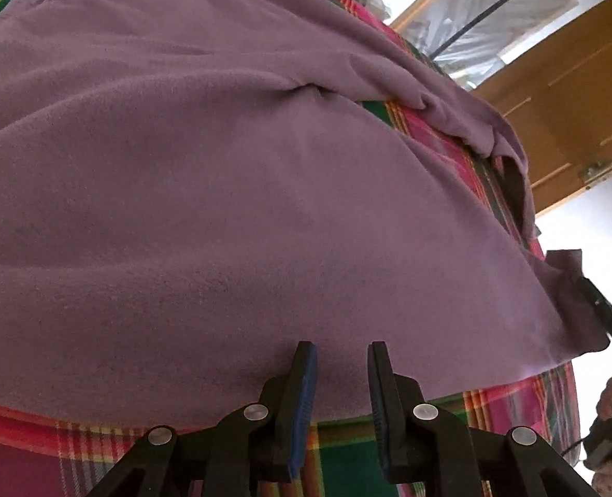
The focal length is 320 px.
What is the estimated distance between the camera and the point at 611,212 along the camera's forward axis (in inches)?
38.08

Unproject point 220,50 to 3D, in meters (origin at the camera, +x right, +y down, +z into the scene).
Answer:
(-0.062, -0.134, 0.182)

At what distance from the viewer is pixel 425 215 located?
20.4 centimetres

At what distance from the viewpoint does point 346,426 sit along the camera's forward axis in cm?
12.1

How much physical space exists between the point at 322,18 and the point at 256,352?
13.14 inches

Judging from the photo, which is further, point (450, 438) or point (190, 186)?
point (190, 186)

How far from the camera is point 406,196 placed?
201 millimetres

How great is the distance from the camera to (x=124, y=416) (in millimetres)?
81

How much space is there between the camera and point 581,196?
3.683ft

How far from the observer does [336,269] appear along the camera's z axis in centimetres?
14.3

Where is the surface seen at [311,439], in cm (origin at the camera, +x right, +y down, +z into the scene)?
(0.0, 7.6, 11.0)

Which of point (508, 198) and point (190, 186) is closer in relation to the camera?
point (190, 186)

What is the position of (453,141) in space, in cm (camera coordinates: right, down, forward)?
(18.0, -13.7, 35.2)

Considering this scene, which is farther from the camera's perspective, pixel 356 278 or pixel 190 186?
pixel 356 278

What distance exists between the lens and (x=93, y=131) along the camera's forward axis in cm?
10.4

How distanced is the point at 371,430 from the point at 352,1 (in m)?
0.628

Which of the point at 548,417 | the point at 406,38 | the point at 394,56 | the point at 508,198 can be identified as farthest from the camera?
the point at 406,38

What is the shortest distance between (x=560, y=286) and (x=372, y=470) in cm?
33.8

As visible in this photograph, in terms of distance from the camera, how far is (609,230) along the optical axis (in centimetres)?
97.4

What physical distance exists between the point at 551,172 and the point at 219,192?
1.547 metres

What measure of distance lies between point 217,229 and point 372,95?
20.4 cm

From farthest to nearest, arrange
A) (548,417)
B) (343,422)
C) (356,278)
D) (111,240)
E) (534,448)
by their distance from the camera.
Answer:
(548,417) → (356,278) → (343,422) → (111,240) → (534,448)

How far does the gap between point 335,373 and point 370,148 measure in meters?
0.145
